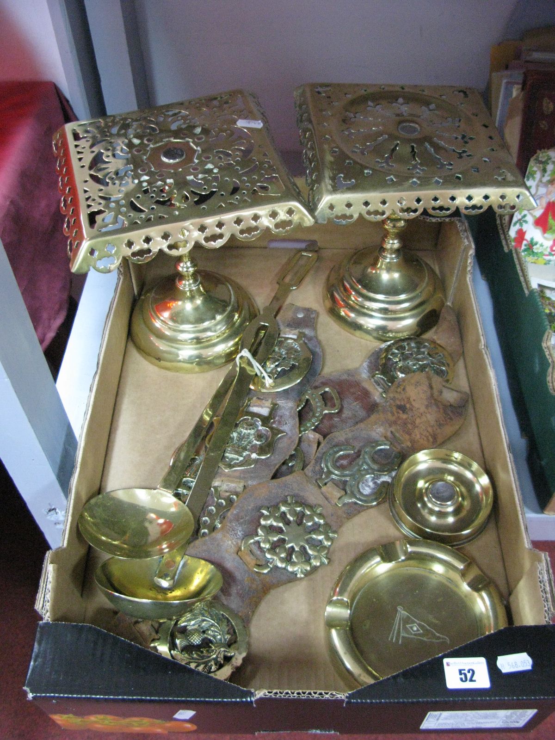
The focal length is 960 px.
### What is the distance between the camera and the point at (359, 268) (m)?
~1.085 m.

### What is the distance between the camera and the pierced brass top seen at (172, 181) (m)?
~0.905 m.

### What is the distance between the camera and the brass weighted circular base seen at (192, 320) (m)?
~1.023 m.

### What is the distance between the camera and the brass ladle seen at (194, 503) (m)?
~0.900 m.

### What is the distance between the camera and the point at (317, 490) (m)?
~0.921 m.

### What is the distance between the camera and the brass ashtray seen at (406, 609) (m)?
~0.859 m.

